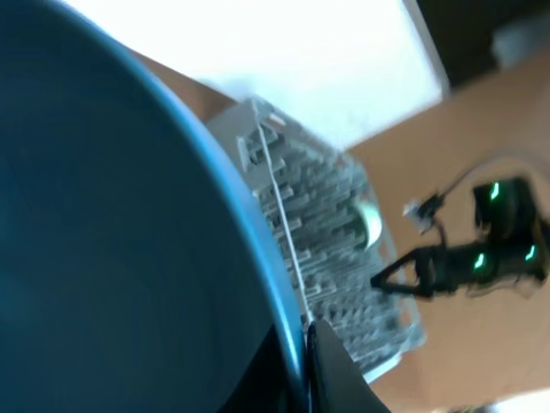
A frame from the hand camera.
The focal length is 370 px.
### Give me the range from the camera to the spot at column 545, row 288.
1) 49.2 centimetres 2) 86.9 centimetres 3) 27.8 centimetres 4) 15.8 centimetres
2

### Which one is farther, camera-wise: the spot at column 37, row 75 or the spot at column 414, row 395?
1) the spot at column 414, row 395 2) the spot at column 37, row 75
1

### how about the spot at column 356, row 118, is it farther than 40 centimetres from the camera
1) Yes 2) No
1

